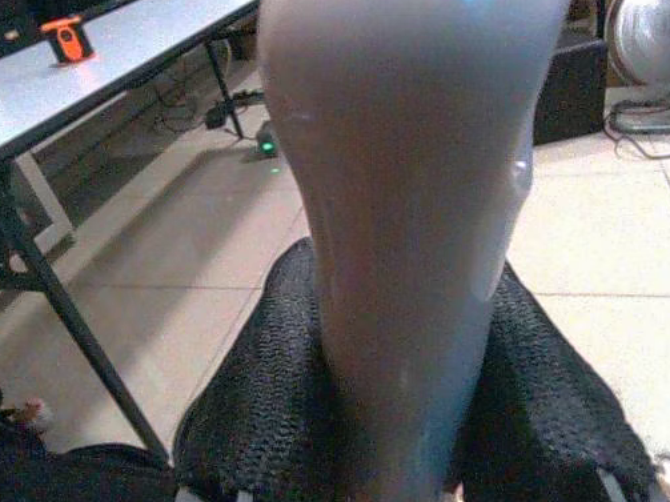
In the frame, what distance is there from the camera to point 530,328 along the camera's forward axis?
2.68 inches

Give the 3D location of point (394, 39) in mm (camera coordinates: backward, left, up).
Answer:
(-55, -6, 22)

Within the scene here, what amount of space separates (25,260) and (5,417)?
47.5cm

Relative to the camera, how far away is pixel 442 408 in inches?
2.49

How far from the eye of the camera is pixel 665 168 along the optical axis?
54.78 inches

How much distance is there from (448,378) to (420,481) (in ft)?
0.06

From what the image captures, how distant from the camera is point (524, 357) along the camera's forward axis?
0.07 metres

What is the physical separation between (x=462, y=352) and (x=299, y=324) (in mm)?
20

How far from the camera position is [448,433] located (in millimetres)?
67

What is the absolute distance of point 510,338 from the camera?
67mm

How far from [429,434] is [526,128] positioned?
0.126 feet

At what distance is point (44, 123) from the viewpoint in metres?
0.73

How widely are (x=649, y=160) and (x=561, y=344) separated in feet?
5.29

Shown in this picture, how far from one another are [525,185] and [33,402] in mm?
1340

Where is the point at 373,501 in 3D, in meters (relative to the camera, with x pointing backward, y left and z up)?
(-0.075, -0.005, -0.034)

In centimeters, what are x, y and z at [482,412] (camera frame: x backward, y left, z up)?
(-6.8, -1.8, -2.0)

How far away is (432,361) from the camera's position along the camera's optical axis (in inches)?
2.30

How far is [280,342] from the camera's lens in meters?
0.07
